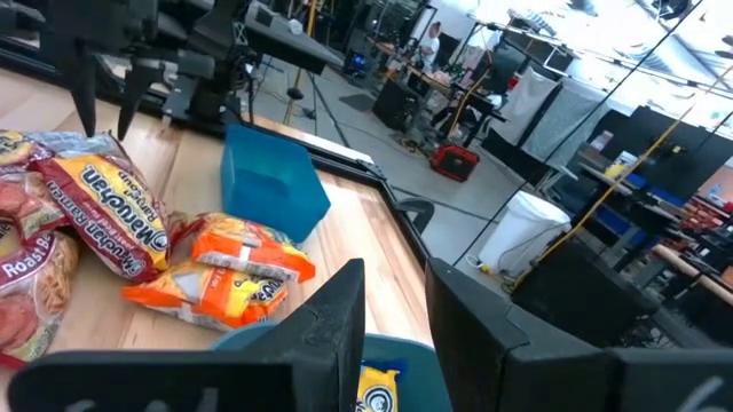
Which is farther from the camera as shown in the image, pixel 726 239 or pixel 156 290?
pixel 726 239

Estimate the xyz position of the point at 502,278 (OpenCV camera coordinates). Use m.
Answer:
(1.027, 0.525, 2.741)

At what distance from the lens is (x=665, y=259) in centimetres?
228.8

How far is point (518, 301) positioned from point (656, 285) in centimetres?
98.2

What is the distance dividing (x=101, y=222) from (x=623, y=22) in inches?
228.15

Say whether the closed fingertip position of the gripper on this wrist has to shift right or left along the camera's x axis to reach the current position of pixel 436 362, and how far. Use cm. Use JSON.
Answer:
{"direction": "right", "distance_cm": 4.1}

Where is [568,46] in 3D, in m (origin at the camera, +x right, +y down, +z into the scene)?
(2.676, -2.114, 4.791)

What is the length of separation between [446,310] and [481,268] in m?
2.851

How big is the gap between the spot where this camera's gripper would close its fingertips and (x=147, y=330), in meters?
0.281

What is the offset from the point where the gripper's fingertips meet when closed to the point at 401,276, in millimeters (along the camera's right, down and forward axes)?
(46, 85, 453)

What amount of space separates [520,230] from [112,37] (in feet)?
8.919

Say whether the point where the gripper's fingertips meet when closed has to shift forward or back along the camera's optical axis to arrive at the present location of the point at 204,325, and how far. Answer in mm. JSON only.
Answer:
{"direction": "forward", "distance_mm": 212}

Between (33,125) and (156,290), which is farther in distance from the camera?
(33,125)

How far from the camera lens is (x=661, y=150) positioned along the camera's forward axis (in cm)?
235.5

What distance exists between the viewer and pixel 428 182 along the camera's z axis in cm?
393.8

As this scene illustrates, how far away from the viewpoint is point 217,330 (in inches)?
13.01

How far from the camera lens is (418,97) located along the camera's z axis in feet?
16.254

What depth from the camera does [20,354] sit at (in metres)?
0.238

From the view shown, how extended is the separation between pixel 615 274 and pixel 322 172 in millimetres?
2236

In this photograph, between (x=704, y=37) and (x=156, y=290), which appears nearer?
(x=156, y=290)

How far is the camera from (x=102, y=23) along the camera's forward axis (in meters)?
0.281

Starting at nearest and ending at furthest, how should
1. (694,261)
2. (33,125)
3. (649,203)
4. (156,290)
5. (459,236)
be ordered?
(156,290)
(33,125)
(694,261)
(649,203)
(459,236)

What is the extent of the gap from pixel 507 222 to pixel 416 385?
2703mm

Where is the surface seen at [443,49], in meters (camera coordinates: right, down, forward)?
(1.095, -2.169, 5.053)

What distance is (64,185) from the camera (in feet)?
0.946

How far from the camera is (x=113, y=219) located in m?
0.310

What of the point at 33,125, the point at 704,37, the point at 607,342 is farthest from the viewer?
the point at 704,37
